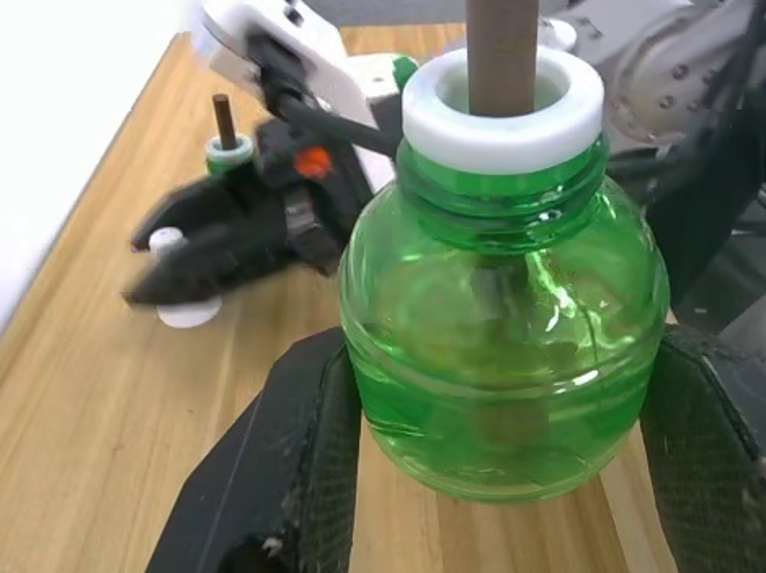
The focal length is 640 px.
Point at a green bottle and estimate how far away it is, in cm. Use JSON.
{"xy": [503, 283], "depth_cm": 7.1}
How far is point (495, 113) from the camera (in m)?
0.067
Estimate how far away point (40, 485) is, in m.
0.221
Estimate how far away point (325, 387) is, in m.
0.075
